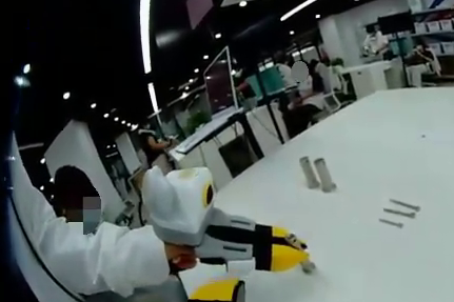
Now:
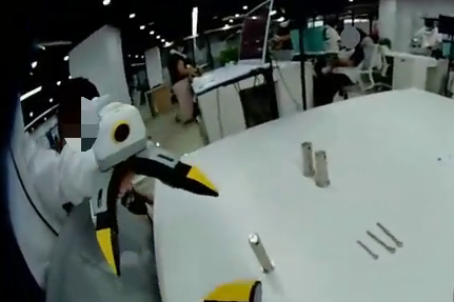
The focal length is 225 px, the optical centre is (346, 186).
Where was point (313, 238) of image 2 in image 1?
[338, 231]
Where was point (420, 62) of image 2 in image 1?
[376, 69]
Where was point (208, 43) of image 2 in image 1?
[172, 115]
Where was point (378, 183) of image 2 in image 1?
[378, 171]
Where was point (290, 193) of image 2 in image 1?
[302, 205]
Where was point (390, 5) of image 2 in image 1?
[329, 25]
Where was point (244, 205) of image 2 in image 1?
hidden
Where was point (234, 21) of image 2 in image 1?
[190, 87]
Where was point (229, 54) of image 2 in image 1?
[196, 118]
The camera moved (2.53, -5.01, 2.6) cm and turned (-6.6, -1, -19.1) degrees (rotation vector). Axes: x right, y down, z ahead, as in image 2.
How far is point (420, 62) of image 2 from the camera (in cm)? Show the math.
In image 1: (376, 69)
Lens distortion: too large to triangulate
Depth ~ 303.2 cm
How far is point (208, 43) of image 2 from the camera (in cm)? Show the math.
In image 1: (172, 115)
Lens distortion: too large to triangulate
Depth ~ 346.1 cm
